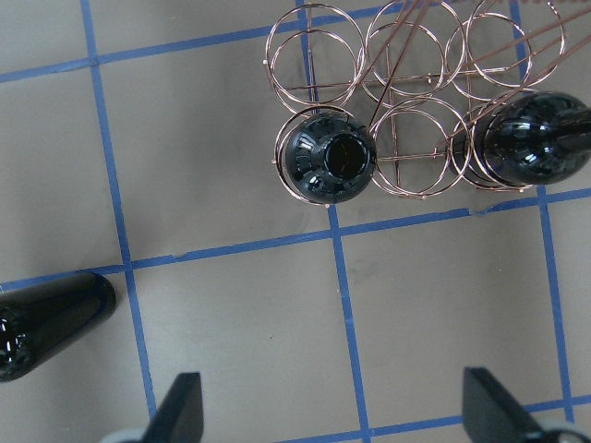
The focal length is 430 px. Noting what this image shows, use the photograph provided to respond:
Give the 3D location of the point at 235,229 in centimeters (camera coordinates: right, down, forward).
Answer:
(-7.1, 0.9, 49.5)

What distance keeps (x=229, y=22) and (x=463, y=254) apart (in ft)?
1.22

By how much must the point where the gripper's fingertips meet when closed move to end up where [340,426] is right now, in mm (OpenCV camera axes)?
(39, 184, 344)

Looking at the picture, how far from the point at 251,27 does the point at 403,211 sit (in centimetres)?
27.0

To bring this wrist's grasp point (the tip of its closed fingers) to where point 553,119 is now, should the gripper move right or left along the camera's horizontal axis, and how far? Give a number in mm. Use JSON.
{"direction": "right", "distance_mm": 172}

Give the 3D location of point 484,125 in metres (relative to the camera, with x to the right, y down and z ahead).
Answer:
(0.160, -0.082, 0.368)

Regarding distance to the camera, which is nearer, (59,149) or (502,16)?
(502,16)

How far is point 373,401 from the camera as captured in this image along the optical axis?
50.1 cm

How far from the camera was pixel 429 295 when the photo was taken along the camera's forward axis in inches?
19.45

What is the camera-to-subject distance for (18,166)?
0.50 meters

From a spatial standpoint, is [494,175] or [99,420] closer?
[494,175]

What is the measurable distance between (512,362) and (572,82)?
1.067 feet

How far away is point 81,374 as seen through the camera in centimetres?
50.7

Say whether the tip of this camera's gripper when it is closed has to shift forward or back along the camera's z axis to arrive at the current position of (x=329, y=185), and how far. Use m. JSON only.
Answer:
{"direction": "forward", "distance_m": 0.158}

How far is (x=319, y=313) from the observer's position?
498mm

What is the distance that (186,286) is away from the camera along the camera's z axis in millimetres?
499

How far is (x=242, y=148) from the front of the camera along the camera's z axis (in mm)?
490

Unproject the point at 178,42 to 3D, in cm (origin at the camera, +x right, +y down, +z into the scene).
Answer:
(-13.4, -20.2, 48.6)

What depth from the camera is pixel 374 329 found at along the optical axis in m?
0.50

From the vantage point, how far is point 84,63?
0.49 metres

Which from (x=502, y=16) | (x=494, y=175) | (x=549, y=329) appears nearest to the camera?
(x=494, y=175)

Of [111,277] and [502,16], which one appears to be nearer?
[502,16]

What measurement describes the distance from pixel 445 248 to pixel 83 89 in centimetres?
45.2

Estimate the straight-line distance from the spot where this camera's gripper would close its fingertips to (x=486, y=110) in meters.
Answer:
0.28

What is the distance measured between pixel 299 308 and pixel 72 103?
0.35 metres

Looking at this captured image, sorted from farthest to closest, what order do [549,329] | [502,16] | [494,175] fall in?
[549,329]
[502,16]
[494,175]

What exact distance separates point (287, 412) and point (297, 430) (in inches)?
0.99
